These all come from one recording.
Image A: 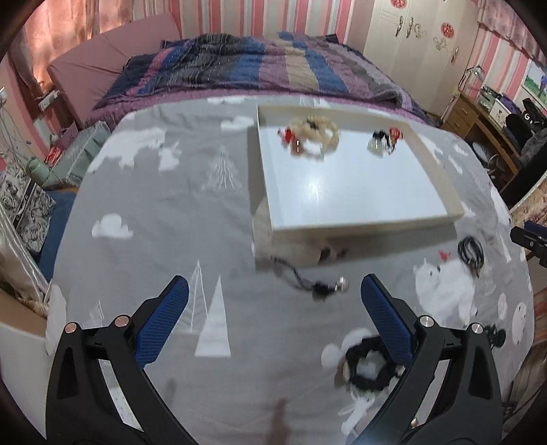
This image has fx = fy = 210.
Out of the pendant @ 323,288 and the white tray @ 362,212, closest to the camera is the pendant.
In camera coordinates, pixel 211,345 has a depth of seventeen centimetres.
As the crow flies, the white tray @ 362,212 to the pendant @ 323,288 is twelve centimetres.
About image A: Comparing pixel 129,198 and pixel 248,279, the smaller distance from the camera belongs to pixel 248,279.
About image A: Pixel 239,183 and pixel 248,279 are twelve centimetres apart.
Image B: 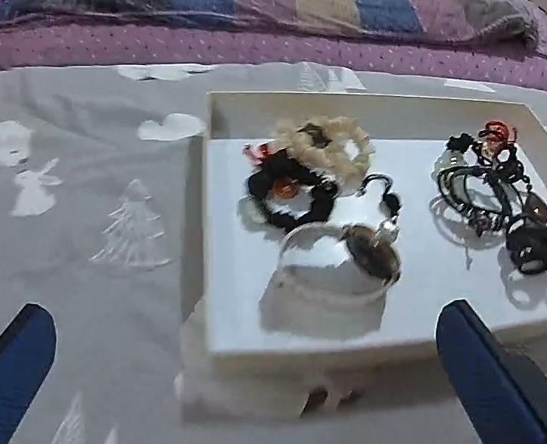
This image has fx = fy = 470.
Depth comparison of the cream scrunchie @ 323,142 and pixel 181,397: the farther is the cream scrunchie @ 323,142.
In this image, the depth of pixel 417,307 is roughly thirty centimetres.
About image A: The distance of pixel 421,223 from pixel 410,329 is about twenty-four centimetres.
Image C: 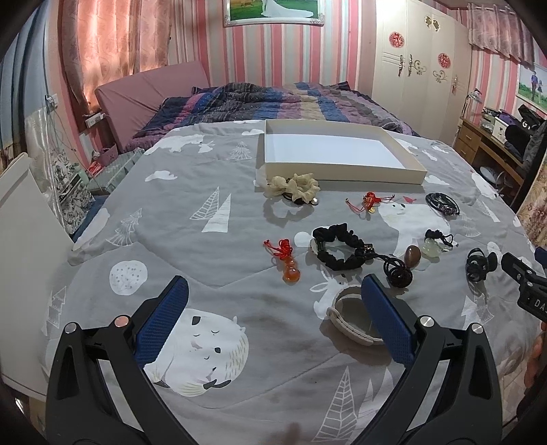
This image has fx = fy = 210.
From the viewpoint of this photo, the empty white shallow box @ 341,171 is thirty-four centimetres away.
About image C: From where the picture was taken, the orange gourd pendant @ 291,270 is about twenty-two centimetres away.
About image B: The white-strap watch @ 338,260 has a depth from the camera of thirty-two centimetres.
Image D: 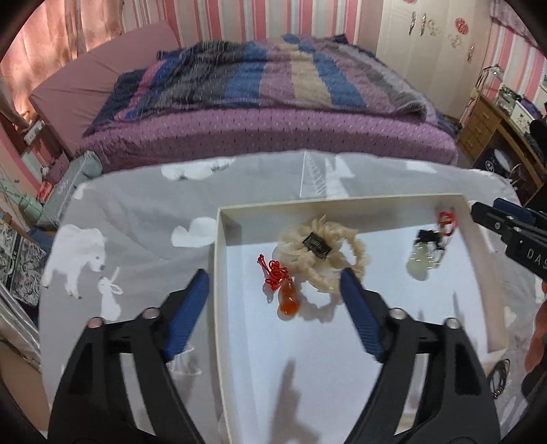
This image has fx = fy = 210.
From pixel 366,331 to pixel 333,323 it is eleven centimetres.
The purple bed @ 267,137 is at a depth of eighty-three centimetres.
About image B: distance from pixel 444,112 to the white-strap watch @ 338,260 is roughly twenty centimetres
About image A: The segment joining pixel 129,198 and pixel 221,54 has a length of one hundred fifty-three centimetres.
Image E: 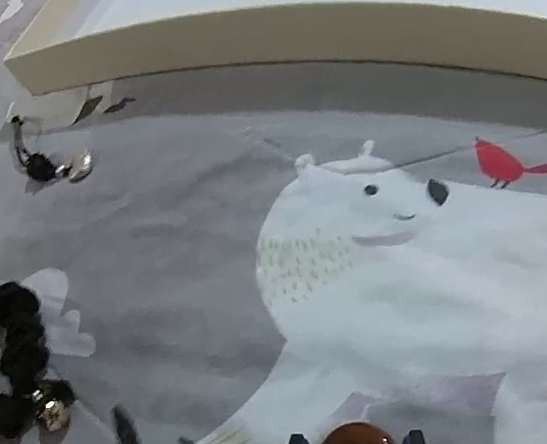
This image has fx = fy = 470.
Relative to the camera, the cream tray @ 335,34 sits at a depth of nineteen centimetres.
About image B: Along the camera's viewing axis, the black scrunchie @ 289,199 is thirty-six centimetres out.
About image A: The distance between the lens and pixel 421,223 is twenty-four centimetres.
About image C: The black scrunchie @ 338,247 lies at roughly twenty-five centimetres from the camera.
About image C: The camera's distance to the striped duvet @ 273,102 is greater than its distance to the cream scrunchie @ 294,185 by one hundred thirty-one centimetres.
